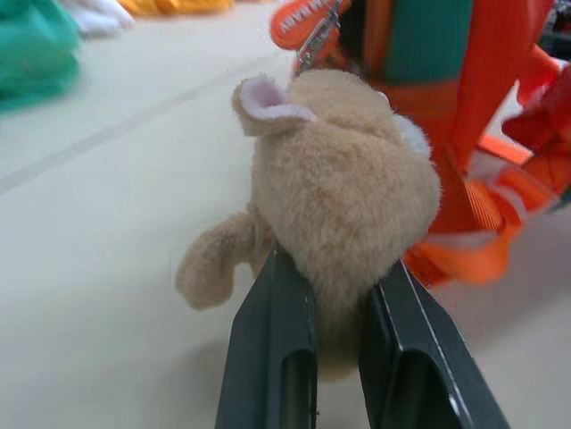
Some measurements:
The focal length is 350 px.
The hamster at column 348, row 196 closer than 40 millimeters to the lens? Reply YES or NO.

NO

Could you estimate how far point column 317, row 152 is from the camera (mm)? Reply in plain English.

74 millimeters or so.

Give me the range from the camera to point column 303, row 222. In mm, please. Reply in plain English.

Its depth is about 70 millimeters.

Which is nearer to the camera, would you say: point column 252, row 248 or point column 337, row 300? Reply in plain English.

Point column 337, row 300 is closer to the camera.

